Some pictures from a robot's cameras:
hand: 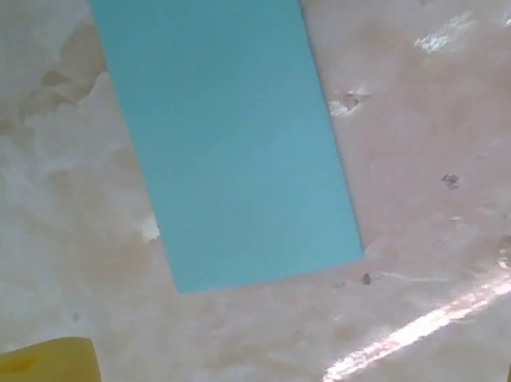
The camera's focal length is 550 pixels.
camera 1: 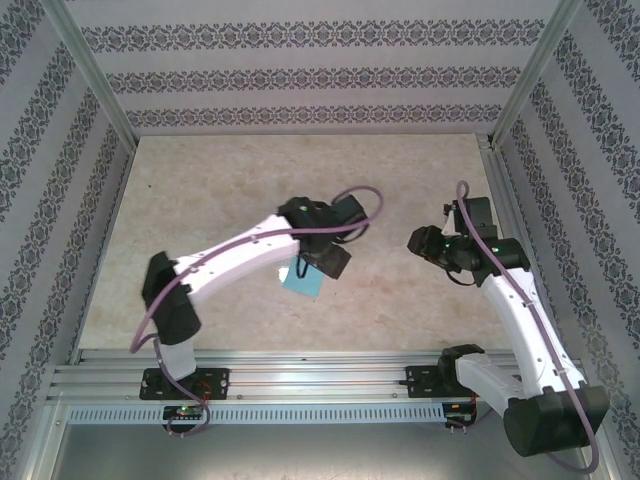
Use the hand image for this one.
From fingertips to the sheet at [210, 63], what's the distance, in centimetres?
17.7 cm
